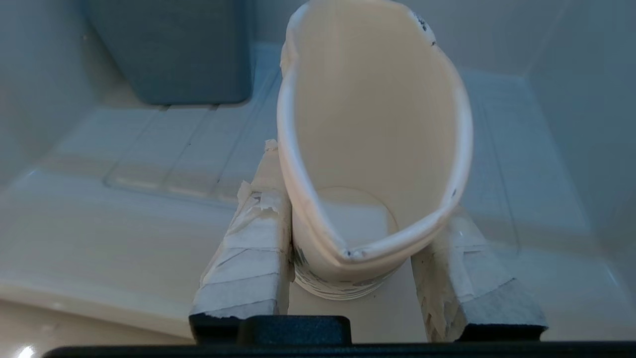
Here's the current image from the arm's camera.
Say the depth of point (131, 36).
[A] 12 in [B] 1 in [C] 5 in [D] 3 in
[A] 12 in
